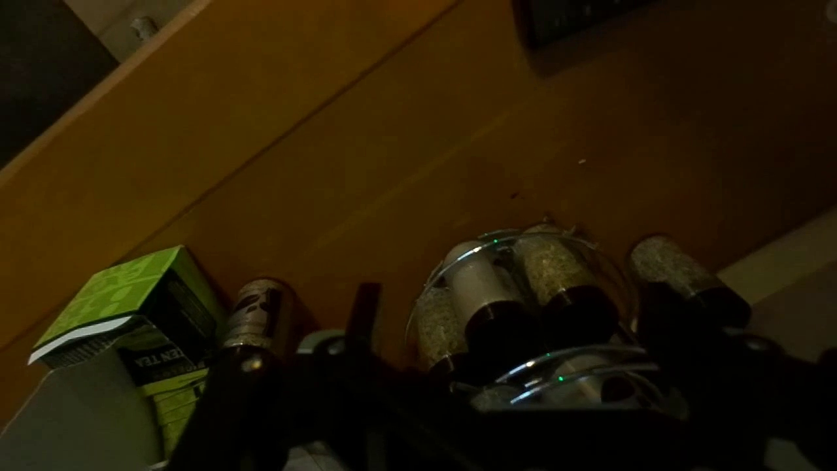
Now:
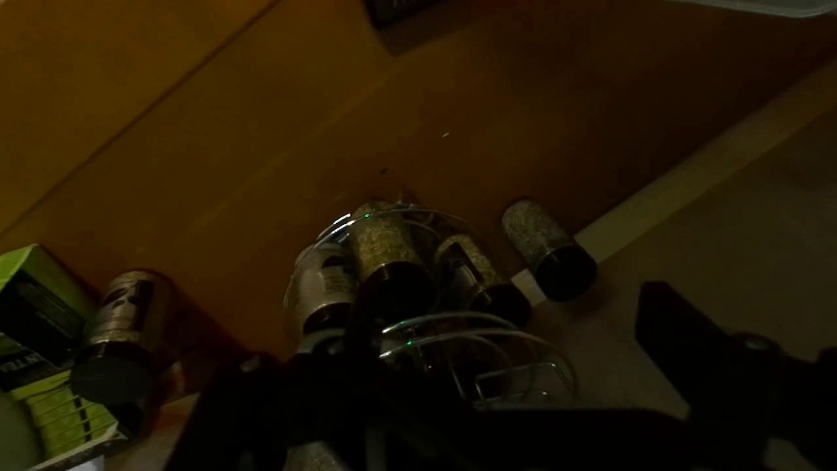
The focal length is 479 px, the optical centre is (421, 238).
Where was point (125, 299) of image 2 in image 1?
[258, 306]
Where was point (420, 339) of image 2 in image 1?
[575, 372]
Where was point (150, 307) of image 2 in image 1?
[279, 315]
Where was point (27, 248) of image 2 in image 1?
[175, 249]
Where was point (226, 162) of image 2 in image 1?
[364, 178]
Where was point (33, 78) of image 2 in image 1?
[208, 89]
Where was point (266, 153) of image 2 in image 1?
[402, 171]
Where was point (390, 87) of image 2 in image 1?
[532, 110]
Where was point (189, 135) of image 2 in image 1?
[335, 149]
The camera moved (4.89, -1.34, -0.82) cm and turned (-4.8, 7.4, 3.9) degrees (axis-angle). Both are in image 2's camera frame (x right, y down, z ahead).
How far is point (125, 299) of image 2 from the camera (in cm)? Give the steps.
Match in image 1: (258, 306)
Lens distortion: small
With the camera's turn undone = (258, 306) rotated by (4.8, -7.4, -3.9) degrees = (191, 282)
Parallax in x = 191 - 125 = 66 px
Pixels from centre = 191 - 421 = -230 px
Depth = (focal length * move right - pixels from centre * move ahead) / parallax = (479 * 4.89 - (-230) * (-0.82)) / 66 = (2342.31 - 188.6) / 66 = 2153.71 / 66 = 32.6 cm
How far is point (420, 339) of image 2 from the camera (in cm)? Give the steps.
Match in image 1: (575, 372)
Lens distortion: small
With the camera's turn undone = (575, 372) rotated by (4.8, -7.4, -3.9) degrees = (514, 318)
Parallax in x = 514 - 420 = 94 px
Pixels from centre = 514 - 421 = 93 px
Depth = (focal length * move right - pixels from centre * move ahead) / parallax = (479 * 4.89 - 93 * (-0.82)) / 94 = (2342.31 - (-76.26)) / 94 = 2418.57 / 94 = 25.7 cm
